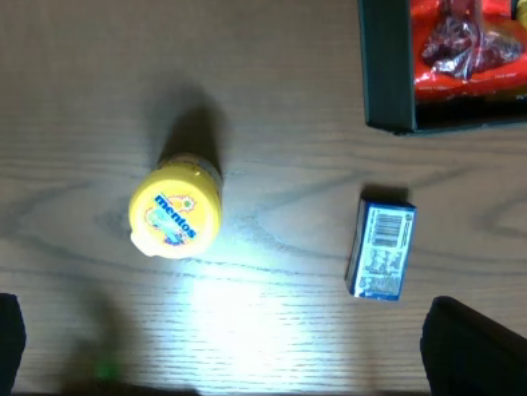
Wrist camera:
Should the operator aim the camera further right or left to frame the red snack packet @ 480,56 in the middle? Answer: right
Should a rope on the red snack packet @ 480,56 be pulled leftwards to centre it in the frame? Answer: yes
